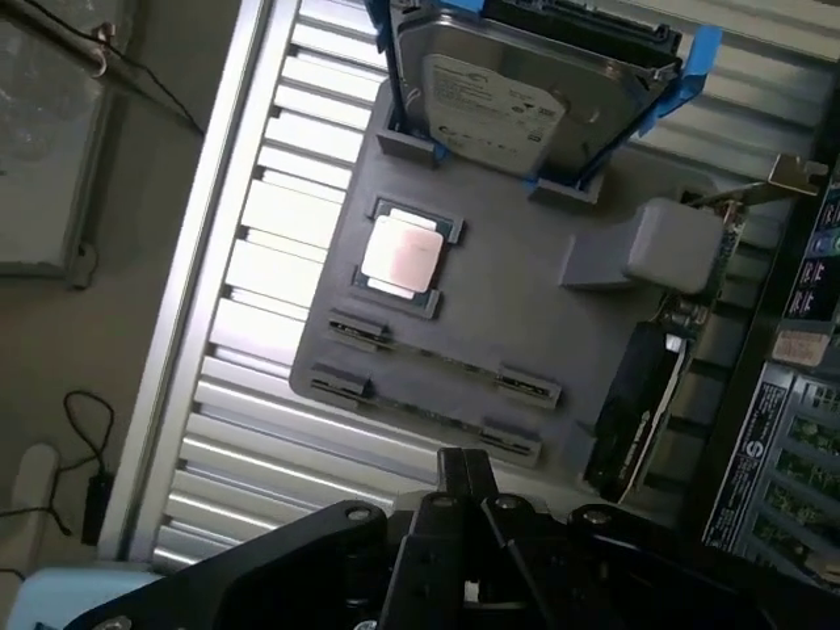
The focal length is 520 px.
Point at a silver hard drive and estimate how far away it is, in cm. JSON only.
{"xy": [504, 99], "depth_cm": 21.4}
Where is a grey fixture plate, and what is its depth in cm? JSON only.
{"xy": [525, 302], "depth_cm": 31.9}
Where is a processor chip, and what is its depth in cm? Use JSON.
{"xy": [400, 252], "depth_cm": 30.7}
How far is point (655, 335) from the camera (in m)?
0.258
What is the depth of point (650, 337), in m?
0.264
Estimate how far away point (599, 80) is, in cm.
17.8
